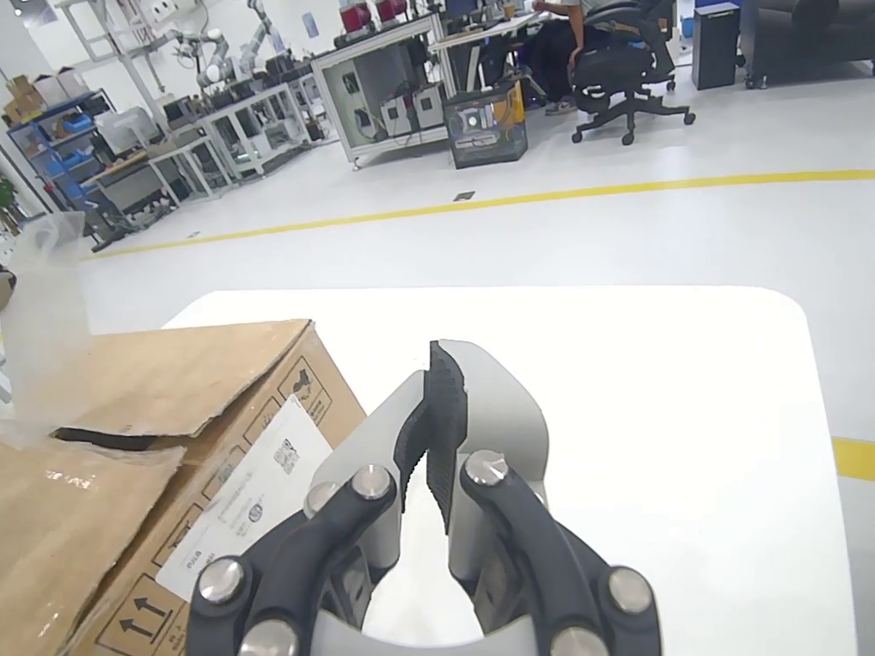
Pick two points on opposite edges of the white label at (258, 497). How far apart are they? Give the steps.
Actual span ≈ 12.7 cm
Opposite edges: (180, 596), (315, 426)
Apparent span = sqrt((315 - 180)^2 + (596 - 426)^2) = 217 px
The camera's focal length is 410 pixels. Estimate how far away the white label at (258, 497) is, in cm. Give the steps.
Depth = focal length * actual span / apparent span = 410 * 12.7 / 217 = 24.0 cm
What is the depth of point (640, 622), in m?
0.067
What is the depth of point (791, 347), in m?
0.347
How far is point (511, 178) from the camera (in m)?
2.471
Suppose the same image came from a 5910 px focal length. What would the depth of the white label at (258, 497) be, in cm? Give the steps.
Depth = focal length * actual span / apparent span = 5910 * 12.7 / 217 = 345.9 cm
